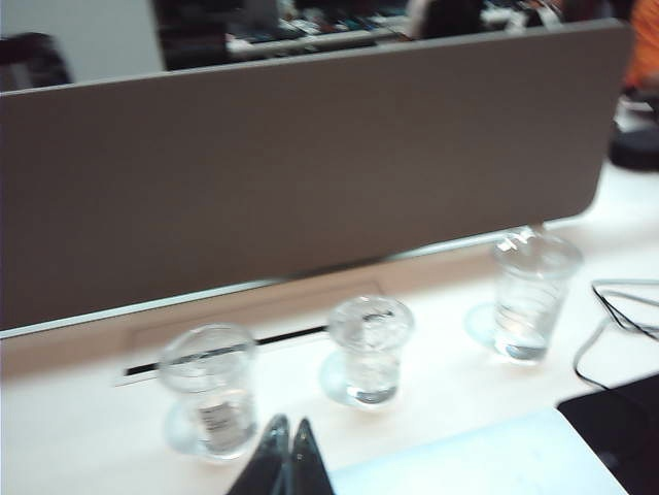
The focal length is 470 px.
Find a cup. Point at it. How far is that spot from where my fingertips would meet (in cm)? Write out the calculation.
Where the fingertips would meet: at (292, 436), depth ≈ 9.5 cm
Cup: at (204, 365), depth ≈ 45.7 cm
Ahead = object depth − fingertip depth = 45.7 − 9.5 = 36.2 cm
Right of the fingertips ≈ -12.1 cm
Down from the fingertips ≈ 7.6 cm
Straight-line distance = √(ahead² + right² + down²) = √(36.2² + (-12.1)² + 7.6²) = 38.9 cm
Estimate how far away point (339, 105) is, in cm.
62.4
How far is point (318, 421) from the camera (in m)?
0.532
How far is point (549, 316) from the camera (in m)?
0.535
